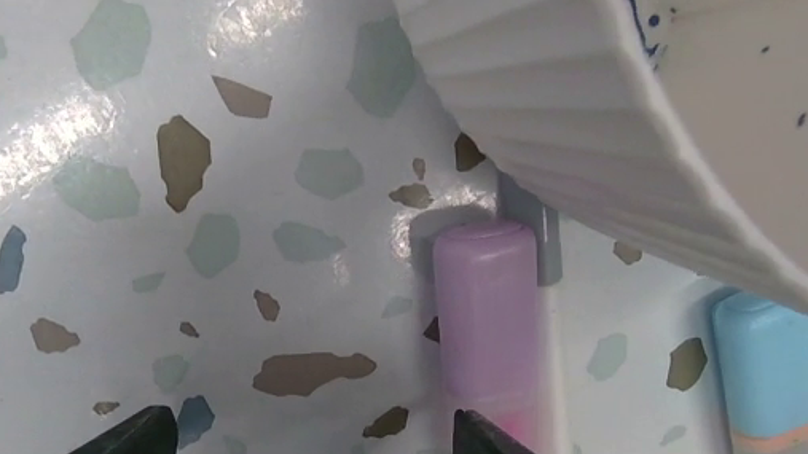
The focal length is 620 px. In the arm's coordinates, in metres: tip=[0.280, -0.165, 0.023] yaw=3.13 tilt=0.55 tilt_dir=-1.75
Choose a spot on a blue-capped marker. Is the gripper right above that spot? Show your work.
Blue-capped marker: pixel (775, 410)
Going straight down, the gripper lands at: (308, 395)
Gap right in the picture ≈ 0.123 m
Gap up in the picture ≈ -0.003 m
Picture right, in the arm's axes = (cos(yaw), sin(yaw)) = (cos(3.13), sin(3.13)) = (-1.000, 0.012)
Picture up, in the arm's axes = (-sin(yaw), cos(yaw)) = (-0.012, -1.000)
Move = gap right × picture right + gap up × picture up = 0.123 × (-1.000, 0.012) + (-0.003) × (-0.012, -1.000) = (-0.123, 0.004) m
Target = tip + move = (0.280, -0.165) + (-0.123, 0.004) = (0.157, -0.161) m
Length of the move = √((-0.123)² + 0.004²) = 0.123 m
Lined up (within 0.02 m)? 0.123 ≥ 0.02, so no
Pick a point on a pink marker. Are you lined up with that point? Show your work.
Pink marker: pixel (488, 330)
Going straight down, the gripper lands at: (308, 395)
Gap right in the picture ≈ 0.042 m
Gap up in the picture ≈ 0.021 m
Picture right, in the arm's axes = (cos(yaw), sin(yaw)) = (cos(3.13), sin(3.13)) = (-1.000, 0.012)
Picture up, in the arm's axes = (-sin(yaw), cos(yaw)) = (-0.012, -1.000)
Move = gap right × picture right + gap up × picture up = 0.042 × (-1.000, 0.012) + 0.021 × (-0.012, -1.000) = (-0.042, -0.020) m
Target = tip + move = (0.280, -0.165) + (-0.042, -0.020) = (0.238, -0.185) m
Length of the move = √((-0.042)² + (-0.020)²) = 0.047 m
Lined up (within 0.02 m)? 0.047 ≥ 0.02, so no
